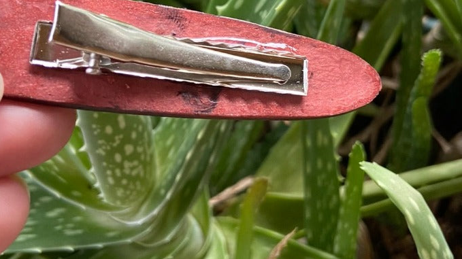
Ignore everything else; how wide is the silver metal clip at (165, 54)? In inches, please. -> 0.3 inches.
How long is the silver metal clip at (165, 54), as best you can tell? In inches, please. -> 2.3 inches.
